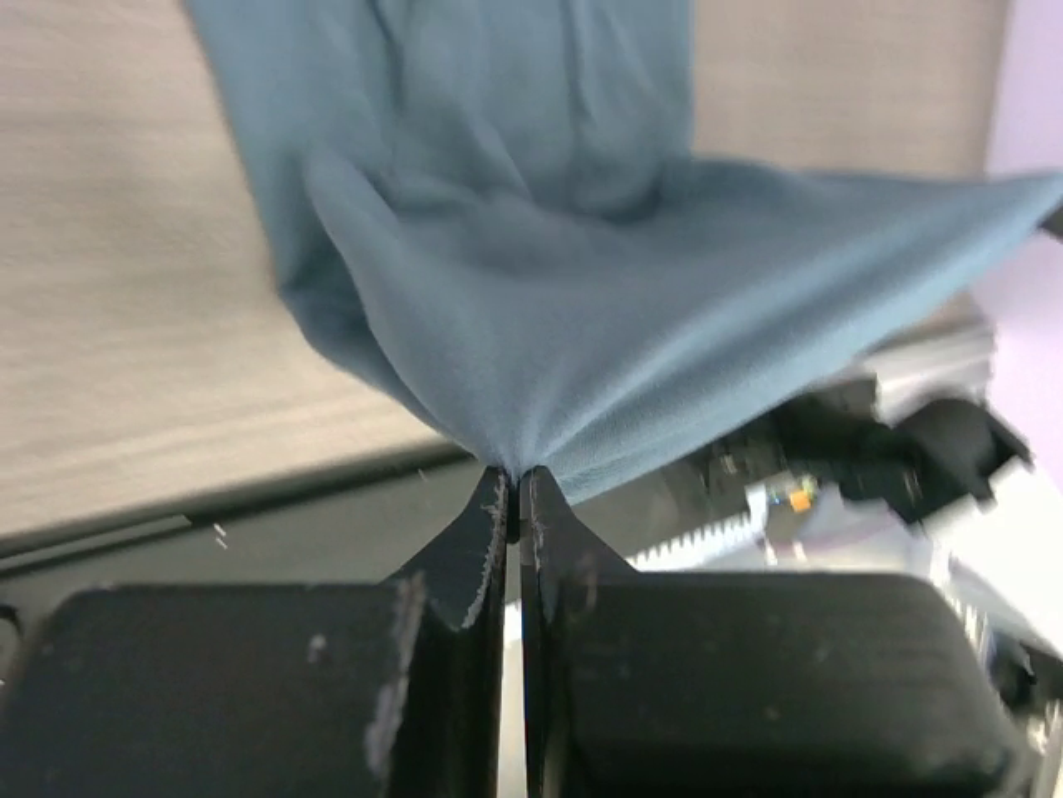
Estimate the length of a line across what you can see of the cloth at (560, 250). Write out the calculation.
Actual size ≈ 30.3 cm
Endpoints: (273, 250), (1009, 250)
Size in pixels = 1009 − 273 = 736 px
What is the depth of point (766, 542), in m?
0.553
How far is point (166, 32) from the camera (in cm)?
26.4
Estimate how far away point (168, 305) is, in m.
0.287
